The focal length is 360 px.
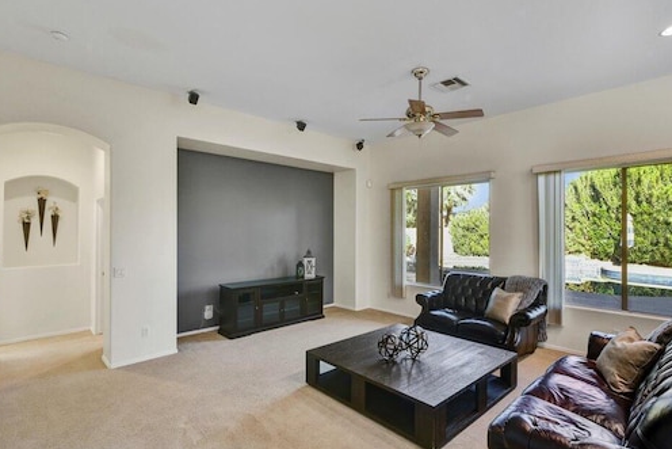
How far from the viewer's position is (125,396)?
317 cm

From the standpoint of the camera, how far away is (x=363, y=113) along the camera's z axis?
191 inches

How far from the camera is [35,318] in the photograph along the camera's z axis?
4848mm

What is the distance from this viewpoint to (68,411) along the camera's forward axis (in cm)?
292

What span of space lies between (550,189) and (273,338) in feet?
13.2

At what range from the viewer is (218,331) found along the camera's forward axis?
513cm

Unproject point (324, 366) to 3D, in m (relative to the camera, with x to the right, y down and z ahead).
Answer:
(-0.11, 1.52, 3.79)

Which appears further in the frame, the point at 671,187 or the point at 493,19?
the point at 671,187

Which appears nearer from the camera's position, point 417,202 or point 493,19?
point 493,19

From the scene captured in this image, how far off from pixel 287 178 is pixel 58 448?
457cm

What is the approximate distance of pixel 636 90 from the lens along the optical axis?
12.3 ft

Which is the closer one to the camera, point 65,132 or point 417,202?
point 65,132

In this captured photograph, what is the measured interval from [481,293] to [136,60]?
4607 millimetres

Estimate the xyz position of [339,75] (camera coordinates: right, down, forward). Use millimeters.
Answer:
(46, -1540, 3717)

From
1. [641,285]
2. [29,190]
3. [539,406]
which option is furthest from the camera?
[29,190]

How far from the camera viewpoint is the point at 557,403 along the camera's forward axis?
2.08m

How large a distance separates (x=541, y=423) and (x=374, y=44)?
2.94m

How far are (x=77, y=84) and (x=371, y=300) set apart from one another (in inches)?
205

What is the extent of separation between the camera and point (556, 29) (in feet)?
9.01

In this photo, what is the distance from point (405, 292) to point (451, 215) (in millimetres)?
1541

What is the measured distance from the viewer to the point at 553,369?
2.56 metres

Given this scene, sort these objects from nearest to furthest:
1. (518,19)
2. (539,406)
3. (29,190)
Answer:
1. (539,406)
2. (518,19)
3. (29,190)

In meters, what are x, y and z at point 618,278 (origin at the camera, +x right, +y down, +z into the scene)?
(3.27, 0.63, 3.95)
